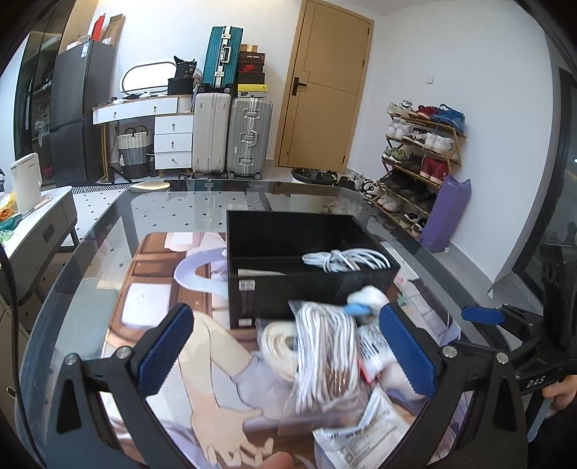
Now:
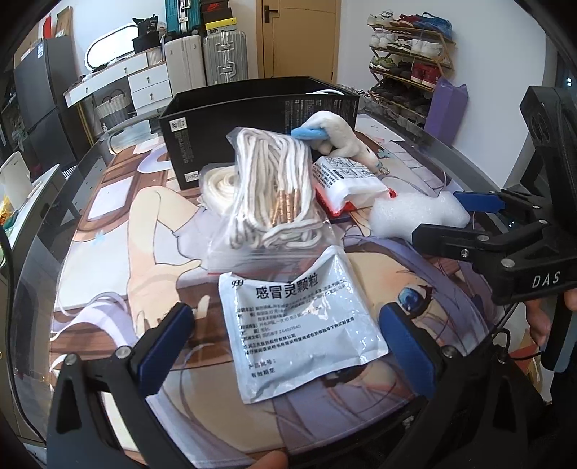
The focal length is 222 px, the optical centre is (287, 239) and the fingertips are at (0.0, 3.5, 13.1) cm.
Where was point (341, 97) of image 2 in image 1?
[383, 270]
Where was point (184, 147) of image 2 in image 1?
[246, 302]
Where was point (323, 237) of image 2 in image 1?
[359, 399]
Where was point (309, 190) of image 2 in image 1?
[356, 368]
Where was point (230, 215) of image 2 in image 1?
[299, 389]
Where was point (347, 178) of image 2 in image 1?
[381, 351]
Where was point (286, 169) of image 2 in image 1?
[340, 347]
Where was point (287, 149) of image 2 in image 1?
[340, 326]
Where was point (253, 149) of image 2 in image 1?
[319, 331]
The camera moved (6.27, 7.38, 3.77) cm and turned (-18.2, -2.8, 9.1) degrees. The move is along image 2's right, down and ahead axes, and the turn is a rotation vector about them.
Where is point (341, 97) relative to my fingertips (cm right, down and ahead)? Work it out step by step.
Match in image 1: (383, 270)
Lens distortion: too large to triangulate
Depth by eye ≈ 16.3 cm
Right of the camera ≈ 4.8 cm
Down from the camera ≈ -12.6 cm
From the fingertips = (right, down, depth) - fingertips = (4.8, -12.6, 16.3) - (0.0, 3.5, 13.1) = (4.8, -16.1, 3.2) cm
Between the fingers? no
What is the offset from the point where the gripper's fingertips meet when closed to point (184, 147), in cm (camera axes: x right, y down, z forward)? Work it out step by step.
Match in image 1: (246, 302)
Lens distortion: too large to triangulate
Depth by eye ≈ 15.6 cm
Right of the camera ≈ -8.4 cm
Down from the camera ≈ -7.6 cm
From the fingertips = (right, down, depth) - fingertips = (-8.4, -7.6, 15.6) - (0.0, 3.5, 13.1) = (-8.4, -11.1, 2.5) cm
Between the fingers? no
